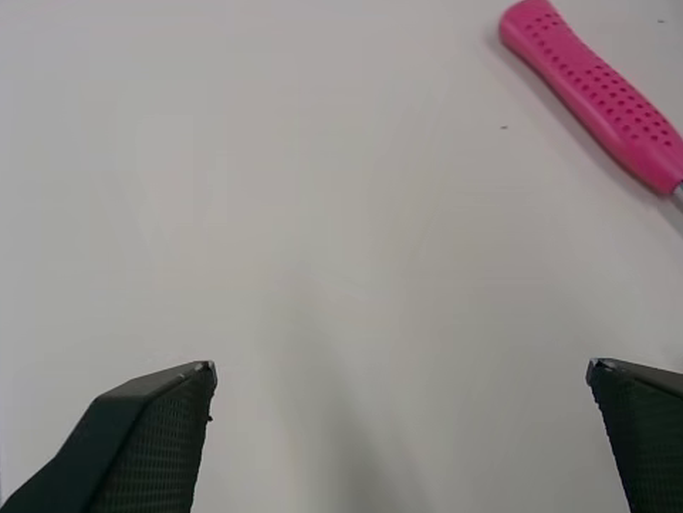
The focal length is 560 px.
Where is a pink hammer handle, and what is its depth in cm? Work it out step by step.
Position in the image: (622, 120)
Endpoints: (578, 117), (619, 75)
Size in pixels = √((619 - 578)² + (117 - 75)²) = 59 px
Actual size ≈ 2.1 cm
Depth = focal length · actual size / size in pixels = 560 · 2.1 / 59 = 19.9 cm
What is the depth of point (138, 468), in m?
0.069
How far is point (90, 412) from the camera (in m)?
0.072
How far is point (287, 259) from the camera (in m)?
0.200
